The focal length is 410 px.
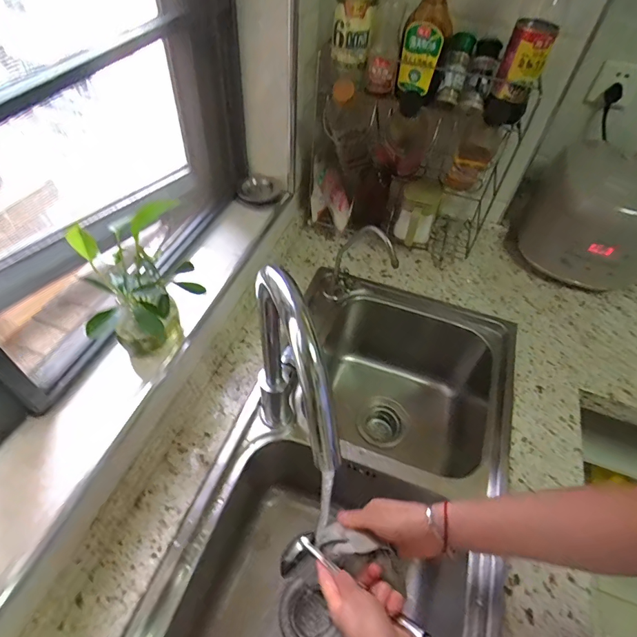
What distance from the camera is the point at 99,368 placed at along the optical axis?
530 millimetres

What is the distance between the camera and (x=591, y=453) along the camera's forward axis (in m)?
0.964

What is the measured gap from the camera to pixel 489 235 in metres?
0.920

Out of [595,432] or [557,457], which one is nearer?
[557,457]

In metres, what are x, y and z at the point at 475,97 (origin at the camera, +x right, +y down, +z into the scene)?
(0.251, -0.354, 0.661)

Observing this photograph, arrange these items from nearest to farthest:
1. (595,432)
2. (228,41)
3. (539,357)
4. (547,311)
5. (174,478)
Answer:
(174,478) → (228,41) → (539,357) → (547,311) → (595,432)

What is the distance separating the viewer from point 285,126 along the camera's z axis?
0.722 metres

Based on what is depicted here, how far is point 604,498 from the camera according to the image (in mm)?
371

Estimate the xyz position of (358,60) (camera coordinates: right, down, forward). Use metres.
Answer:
(0.064, -0.417, 0.666)

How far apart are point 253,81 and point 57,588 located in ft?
2.459

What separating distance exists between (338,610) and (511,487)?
302 mm

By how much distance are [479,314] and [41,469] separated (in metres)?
0.726

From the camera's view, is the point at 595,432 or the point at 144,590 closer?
the point at 144,590

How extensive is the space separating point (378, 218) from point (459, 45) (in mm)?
322

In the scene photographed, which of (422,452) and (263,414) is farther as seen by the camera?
(422,452)

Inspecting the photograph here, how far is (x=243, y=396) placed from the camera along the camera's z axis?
653mm

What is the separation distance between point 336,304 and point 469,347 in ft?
0.904

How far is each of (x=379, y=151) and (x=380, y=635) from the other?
0.721 m

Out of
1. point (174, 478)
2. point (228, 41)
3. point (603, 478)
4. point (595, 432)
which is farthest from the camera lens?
point (603, 478)

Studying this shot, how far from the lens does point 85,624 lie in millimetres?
462

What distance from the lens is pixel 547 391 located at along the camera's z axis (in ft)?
2.283

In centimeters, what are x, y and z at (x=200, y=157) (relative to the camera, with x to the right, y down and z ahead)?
(-21.3, -28.9, 74.2)

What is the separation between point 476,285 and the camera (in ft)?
2.771
